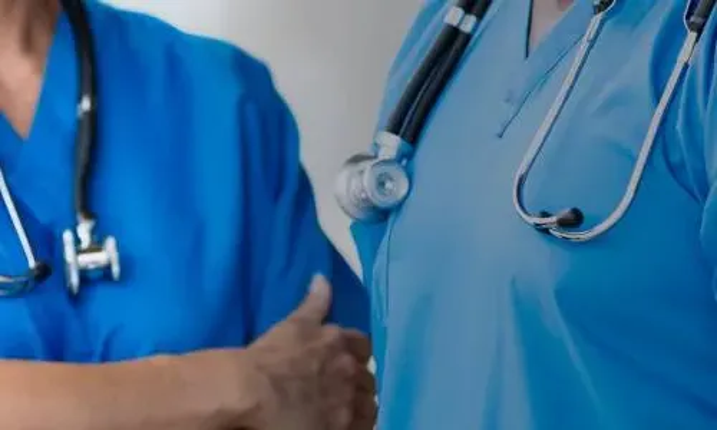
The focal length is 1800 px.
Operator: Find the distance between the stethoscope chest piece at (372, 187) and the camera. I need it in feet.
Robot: Somewhere near 4.0 feet.
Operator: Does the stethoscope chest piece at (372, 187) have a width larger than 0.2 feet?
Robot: no
